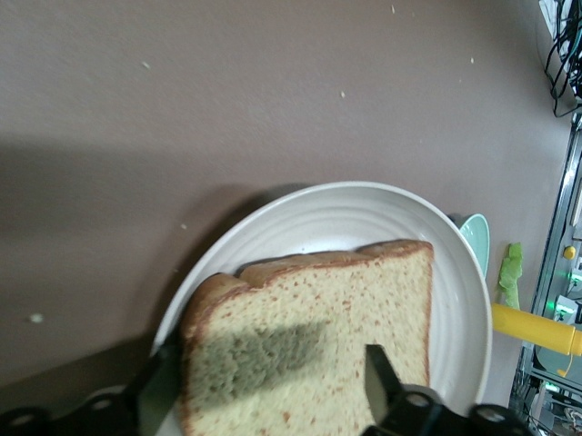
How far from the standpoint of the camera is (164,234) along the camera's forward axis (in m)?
0.15

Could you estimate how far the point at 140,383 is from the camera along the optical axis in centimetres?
12.0

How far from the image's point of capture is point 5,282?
0.374 feet

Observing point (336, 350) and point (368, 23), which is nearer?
point (336, 350)

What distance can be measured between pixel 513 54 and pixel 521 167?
26.2 cm

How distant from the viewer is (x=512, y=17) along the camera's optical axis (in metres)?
0.45

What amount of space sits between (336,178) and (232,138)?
9.0 cm

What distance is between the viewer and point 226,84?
161 mm

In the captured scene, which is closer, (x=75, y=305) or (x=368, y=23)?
(x=75, y=305)

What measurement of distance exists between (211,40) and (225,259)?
9.7 cm

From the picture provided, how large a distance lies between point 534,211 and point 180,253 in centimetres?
97.7

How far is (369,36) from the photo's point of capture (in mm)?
233

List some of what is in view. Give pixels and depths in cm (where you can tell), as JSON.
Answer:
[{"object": "mint green plate", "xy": [476, 250]}, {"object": "round pale beige plate", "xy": [317, 218], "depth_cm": 19.7}, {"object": "plain brown desk", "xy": [228, 92], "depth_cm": 16.2}]

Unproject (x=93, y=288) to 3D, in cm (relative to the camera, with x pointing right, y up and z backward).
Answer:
(-7.6, -2.5, -13.3)

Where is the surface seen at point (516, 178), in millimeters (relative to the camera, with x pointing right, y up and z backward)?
(411, 81, -646)

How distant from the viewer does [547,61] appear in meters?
0.65

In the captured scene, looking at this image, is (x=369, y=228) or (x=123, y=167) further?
(x=369, y=228)

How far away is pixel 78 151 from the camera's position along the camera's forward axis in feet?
0.40
